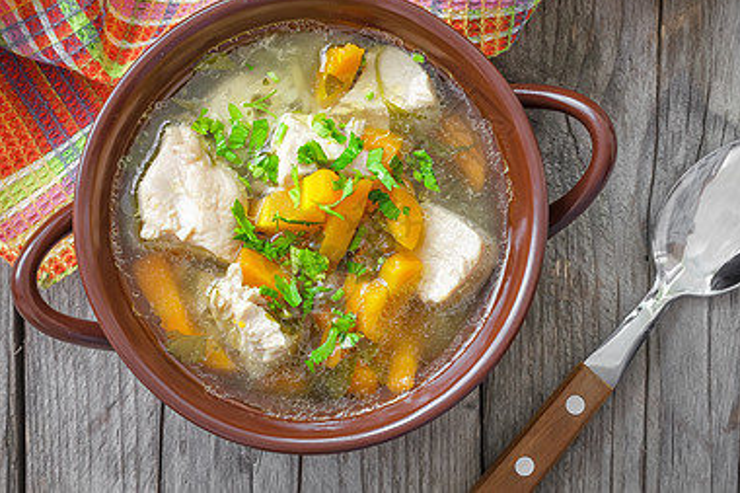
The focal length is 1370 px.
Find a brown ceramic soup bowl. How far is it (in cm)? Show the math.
Location: (170, 76)
Opposite edges: (12, 287), (614, 141)
Size in the image = sqrt((614 - 12)**2 + (287 - 141)**2) = 619 px
Physical size ~ 19.8 cm
Depth = focal length * physical size / size in the image = 1370 * 19.8 / 619 = 43.8 cm
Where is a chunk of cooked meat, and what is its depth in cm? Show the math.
Location: (189, 195)
Opposite edges: (162, 135), (226, 260)
Size in the image = sqrt((226 - 162)**2 + (260 - 135)**2) = 140 px
Physical size ~ 4.6 cm
Depth = focal length * physical size / size in the image = 1370 * 4.6 / 140 = 45.0 cm
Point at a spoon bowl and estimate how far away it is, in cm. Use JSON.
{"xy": [727, 217], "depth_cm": 49.7}
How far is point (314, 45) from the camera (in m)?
0.46
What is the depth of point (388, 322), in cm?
44.5
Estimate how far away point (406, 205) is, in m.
0.44
